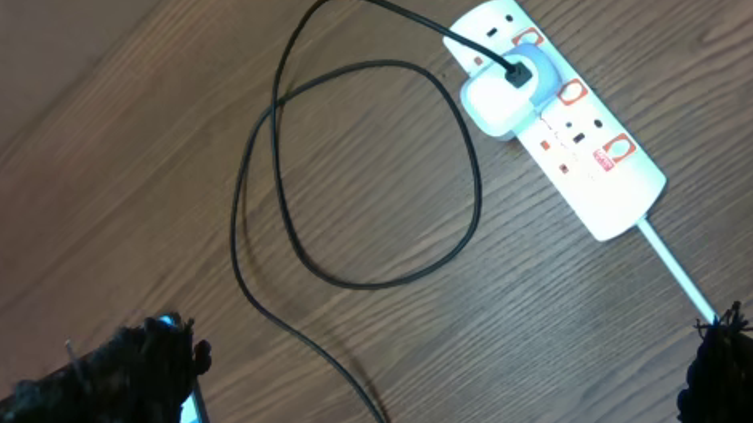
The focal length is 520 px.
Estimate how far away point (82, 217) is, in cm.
55.6
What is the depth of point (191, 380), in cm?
9.6
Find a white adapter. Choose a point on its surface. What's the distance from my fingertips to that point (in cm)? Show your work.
Where the fingertips would meet: at (445, 350), depth ≈ 9.5 cm
White adapter: at (550, 112), depth ≈ 38.7 cm
Forward = object depth - fingertip depth = 38.7 - 9.5 = 29.2 cm
Right of the fingertips ≈ 7.7 cm
Down from the fingertips ≈ -6.9 cm
Straight-line distance = √(forward² + right² + down²) = √(29.2² + 7.7² + (-6.9)²) = 31.0 cm
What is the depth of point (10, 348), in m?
0.564
